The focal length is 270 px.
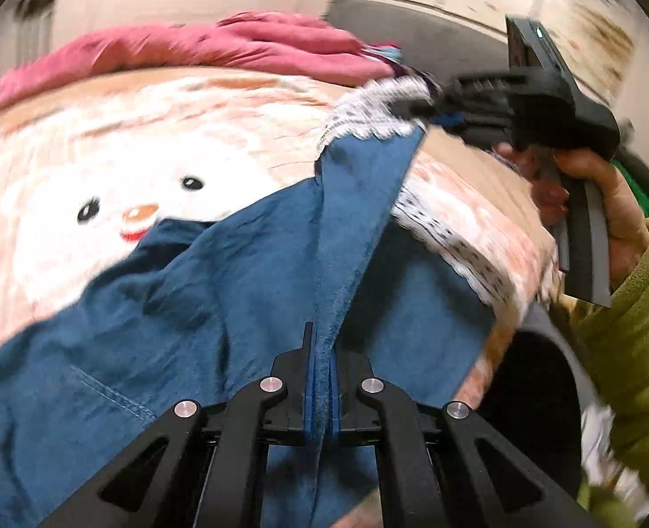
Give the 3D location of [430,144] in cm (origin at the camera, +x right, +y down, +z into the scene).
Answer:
(27.3, -30.5, 61.5)

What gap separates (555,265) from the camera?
57.1 cm

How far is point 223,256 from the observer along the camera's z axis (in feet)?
0.589

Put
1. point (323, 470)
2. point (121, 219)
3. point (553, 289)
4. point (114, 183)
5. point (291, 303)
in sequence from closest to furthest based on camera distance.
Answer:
1. point (323, 470)
2. point (291, 303)
3. point (121, 219)
4. point (114, 183)
5. point (553, 289)

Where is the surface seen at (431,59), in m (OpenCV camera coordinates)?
(0.607, -1.152, 1.137)

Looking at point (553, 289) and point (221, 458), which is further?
point (553, 289)

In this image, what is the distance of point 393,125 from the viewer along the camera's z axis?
7.68 inches

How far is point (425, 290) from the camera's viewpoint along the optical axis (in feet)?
0.737

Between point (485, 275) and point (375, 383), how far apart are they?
25.8cm

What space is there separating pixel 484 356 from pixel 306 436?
216 millimetres

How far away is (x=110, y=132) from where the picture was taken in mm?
275

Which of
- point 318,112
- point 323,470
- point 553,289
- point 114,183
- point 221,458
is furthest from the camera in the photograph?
point 553,289

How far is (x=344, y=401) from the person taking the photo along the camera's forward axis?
0.242ft

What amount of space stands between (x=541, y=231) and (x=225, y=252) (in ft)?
2.244

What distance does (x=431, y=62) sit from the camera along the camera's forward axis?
1143mm

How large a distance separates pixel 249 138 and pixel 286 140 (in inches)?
2.16

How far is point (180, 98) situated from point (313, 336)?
0.511 metres

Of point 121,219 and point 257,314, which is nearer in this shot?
point 257,314

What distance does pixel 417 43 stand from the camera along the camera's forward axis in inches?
45.61

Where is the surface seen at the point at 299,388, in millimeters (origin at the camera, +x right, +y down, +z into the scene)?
(-8, 38, 78)

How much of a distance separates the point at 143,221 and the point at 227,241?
94 millimetres

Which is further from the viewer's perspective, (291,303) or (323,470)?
(291,303)

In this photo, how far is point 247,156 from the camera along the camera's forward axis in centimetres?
31.6
